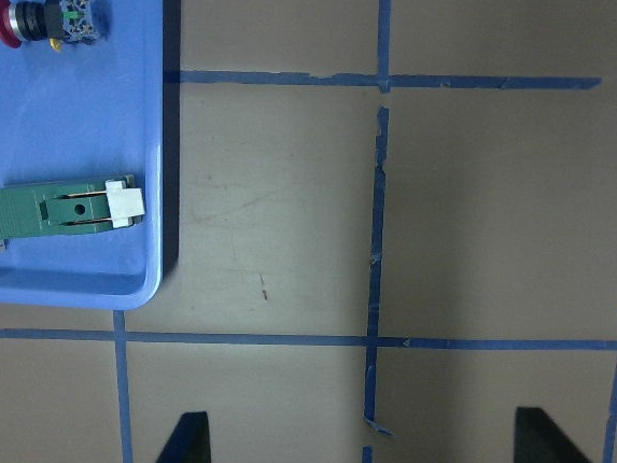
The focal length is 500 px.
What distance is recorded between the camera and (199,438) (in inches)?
5.28

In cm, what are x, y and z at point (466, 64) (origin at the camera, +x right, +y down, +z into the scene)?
(13.4, -14.2, 42.3)

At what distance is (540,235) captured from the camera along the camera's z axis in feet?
1.472

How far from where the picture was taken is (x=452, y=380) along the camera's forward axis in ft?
1.567

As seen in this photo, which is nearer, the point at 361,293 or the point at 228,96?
the point at 228,96

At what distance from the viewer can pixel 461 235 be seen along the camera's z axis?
45.1 centimetres

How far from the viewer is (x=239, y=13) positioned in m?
0.421

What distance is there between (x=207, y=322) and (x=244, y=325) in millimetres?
36

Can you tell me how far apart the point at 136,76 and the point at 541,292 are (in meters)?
0.410

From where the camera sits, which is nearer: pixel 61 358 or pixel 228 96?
pixel 228 96

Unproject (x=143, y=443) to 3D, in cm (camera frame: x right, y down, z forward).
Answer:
(-16.5, 21.2, 50.0)

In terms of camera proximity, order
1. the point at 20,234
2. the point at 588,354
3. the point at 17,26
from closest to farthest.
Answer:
the point at 17,26
the point at 20,234
the point at 588,354

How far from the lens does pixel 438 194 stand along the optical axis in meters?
0.444

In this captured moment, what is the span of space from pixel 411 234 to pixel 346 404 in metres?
0.180

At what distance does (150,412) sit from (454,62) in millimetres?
432

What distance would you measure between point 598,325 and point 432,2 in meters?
0.330

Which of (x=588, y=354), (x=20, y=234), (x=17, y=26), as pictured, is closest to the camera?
(x=17, y=26)

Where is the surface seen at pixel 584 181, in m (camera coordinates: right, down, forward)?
(0.244, -0.044, 0.438)

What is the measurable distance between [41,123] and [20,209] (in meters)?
0.079

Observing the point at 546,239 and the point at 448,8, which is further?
the point at 546,239

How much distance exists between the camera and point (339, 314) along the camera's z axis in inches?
18.44

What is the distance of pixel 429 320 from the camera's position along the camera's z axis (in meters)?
0.467

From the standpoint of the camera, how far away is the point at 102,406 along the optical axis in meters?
0.493
